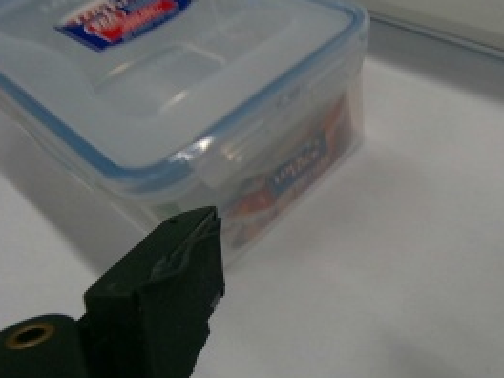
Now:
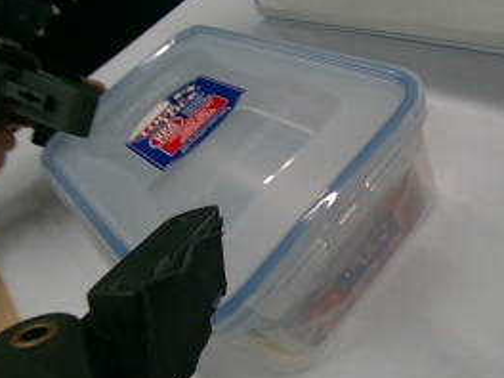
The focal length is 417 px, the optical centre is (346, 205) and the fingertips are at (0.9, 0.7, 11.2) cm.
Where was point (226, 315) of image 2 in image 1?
[152, 171]
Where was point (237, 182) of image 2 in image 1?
[180, 69]
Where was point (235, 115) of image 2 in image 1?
[183, 18]
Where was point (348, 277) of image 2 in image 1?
[277, 183]
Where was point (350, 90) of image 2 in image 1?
[301, 10]
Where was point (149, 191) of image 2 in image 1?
[82, 70]
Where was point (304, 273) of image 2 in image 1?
[243, 150]
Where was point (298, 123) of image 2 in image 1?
[248, 29]
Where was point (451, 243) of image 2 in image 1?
[373, 175]
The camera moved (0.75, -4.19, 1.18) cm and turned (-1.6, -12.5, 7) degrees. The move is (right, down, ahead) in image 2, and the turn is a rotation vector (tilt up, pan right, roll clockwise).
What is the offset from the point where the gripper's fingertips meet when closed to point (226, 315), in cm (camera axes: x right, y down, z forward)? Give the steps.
In image 1: (152, 171)
Lens distortion: small
Without the rotation = (152, 171) rotated by (1.6, 12.5, -7) degrees = (250, 179)
Disparity in y = 179 − 315 = -136 px
Pixels from centre = 179 − 205 = -26 px
Depth = (focal length × move down − pixels from centre × move ahead) / disparity = (417 × (-4.19) − (-26) × 1.18) / (-136) = (-1747.23 − (-30.68)) / (-136) = -1716.55 / (-136) = 12.6 cm
Right of the camera = (x − centre x) × depth / focal length = (226 − 346) × 12.6 / 417 = -3.6 cm
Down from the camera = (y − centre y) × depth / focal length = (315 − 205) × 12.6 / 417 = 3.3 cm
Offset = (right, down, depth) − fingertips = (-3.6, 3.3, 12.6) − (0.9, 0.7, 11.2) = (-4.5, 2.6, 1.4) cm
Would closing now pinch that exact spot? no
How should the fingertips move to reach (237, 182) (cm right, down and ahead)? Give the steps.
In image 1: (180, 69)
Lens distortion: small
Without the rotation = (180, 69) rotated by (1.6, 12.5, -7) degrees = (262, 80)
Disparity in y = 80 − 182 = -102 px
Pixels from centre = 80 − 205 = -125 px
Depth = (focal length × move down − pixels from centre × move ahead) / disparity = (417 × (-4.19) − (-125) × 1.18) / (-102) = (-1747.23 − (-147.5)) / (-102) = -1599.73 / (-102) = 15.7 cm
Right of the camera = (x − centre x) × depth / focal length = (237 − 346) × 15.7 / 417 = -4.1 cm
Down from the camera = (y − centre y) × depth / focal length = (182 − 205) × 15.7 / 417 = -0.9 cm
Offset = (right, down, depth) − fingertips = (-4.1, -0.9, 15.7) − (0.9, 0.7, 11.2) = (-5.0, -1.6, 4.5) cm
Would closing now pinch that exact spot? no
